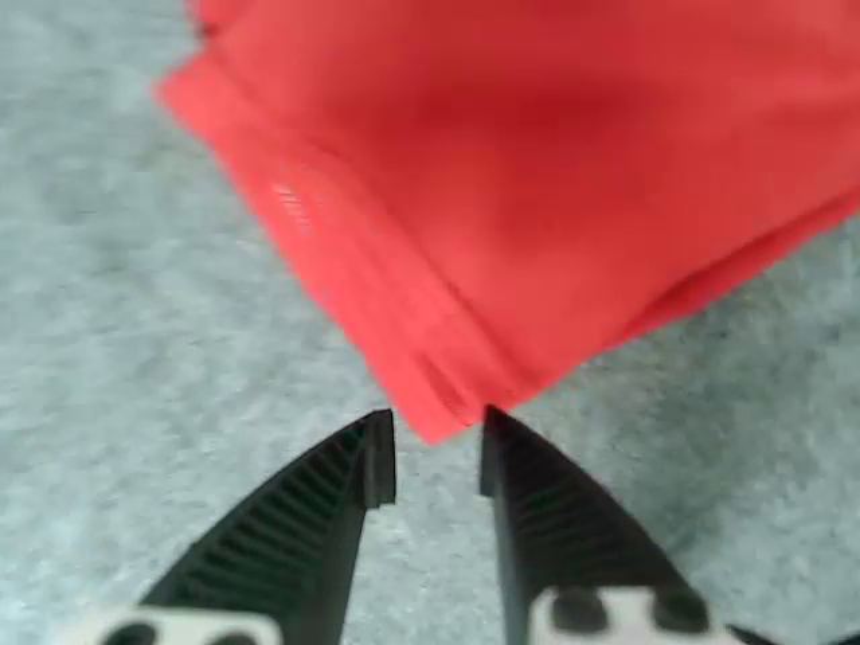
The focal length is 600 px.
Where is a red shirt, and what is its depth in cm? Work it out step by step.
Position in the image: (538, 188)
Edge pixels: (261, 221), (840, 221)
Size in pixels = 840 - 261 = 579 px
Real size ~ 17.9 cm
Distance from the camera = focal length * real size / size in pixels = 600 * 17.9 / 579 = 18.5 cm
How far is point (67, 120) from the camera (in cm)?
18.6
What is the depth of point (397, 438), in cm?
21.6
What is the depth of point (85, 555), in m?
0.235
